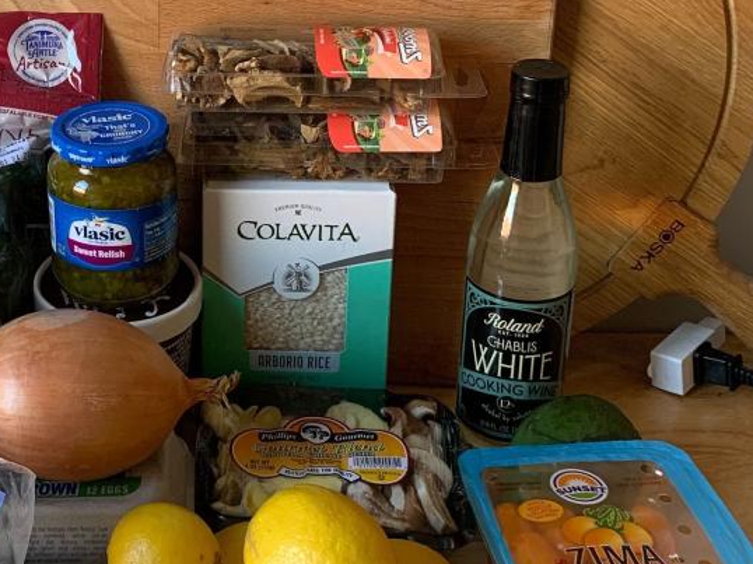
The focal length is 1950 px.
| camera depth of the bottle of cooking wine (centimetres) | 115 |
| the clear plastic container at (x=332, y=144) distance from lens (centimetres) | 114 |
| lens-to-pixel (x=301, y=79) distance (centimetres) | 114 |
| pixel (x=111, y=13) depth (from camera) (centimetres) | 119 |
| pixel (x=749, y=451) observed depth (centimetres) | 120 |
| camera range to pixel (x=428, y=370) (centimetres) | 129 |
| Distance (the clear plastic container at (x=332, y=144), the bottle of cooking wine at (x=521, y=263)) (centimetres) | 13 |
